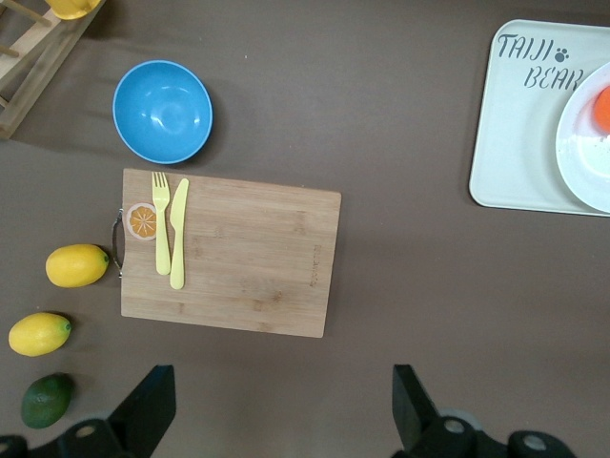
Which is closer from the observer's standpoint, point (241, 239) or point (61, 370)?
point (241, 239)

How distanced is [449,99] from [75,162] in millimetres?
575

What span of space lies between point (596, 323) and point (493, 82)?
431 millimetres

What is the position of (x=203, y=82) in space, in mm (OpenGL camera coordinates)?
(-154, 222, -543)

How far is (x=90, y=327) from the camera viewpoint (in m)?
0.61

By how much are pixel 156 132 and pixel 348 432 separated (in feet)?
1.93

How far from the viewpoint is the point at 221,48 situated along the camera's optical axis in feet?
1.75

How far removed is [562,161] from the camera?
559mm

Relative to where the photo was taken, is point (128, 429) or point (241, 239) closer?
point (128, 429)

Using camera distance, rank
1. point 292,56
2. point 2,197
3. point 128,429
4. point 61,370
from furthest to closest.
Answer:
point 61,370 > point 2,197 > point 292,56 > point 128,429

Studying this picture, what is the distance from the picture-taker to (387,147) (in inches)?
22.02

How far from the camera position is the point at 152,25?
1.732ft

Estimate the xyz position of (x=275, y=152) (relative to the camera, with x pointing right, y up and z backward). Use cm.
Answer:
(-4.9, 12.2, -56.1)

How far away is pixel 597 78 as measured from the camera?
1.726ft

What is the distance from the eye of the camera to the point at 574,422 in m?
0.64

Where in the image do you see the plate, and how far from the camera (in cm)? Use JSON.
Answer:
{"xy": [593, 167], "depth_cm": 56.0}

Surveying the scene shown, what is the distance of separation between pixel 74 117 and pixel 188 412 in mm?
515

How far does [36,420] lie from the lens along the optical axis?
57.7 cm

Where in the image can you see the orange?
(602, 109)
